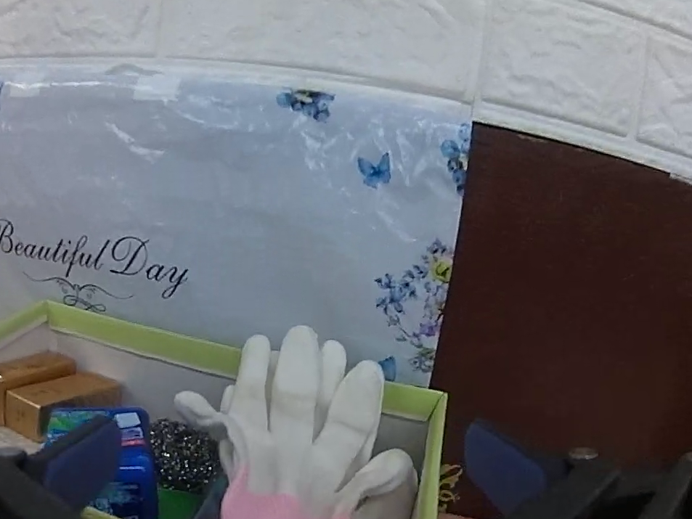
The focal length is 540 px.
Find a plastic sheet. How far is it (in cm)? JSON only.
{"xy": [226, 210], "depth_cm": 31.4}
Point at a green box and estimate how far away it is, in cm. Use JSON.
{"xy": [154, 364], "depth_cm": 34.2}
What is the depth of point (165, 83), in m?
0.31
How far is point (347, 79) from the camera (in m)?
0.30
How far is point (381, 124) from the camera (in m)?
0.28
